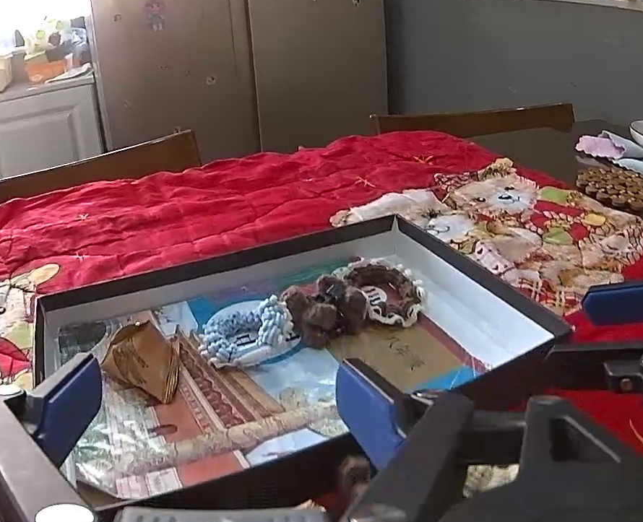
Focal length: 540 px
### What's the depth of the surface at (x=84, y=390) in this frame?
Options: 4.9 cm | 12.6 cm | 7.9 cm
12.6 cm

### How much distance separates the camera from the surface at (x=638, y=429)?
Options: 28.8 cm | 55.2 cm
28.8 cm

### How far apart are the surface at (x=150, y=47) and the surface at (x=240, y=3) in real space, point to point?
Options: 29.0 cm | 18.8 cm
29.0 cm

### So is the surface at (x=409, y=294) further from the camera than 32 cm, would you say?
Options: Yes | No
Yes

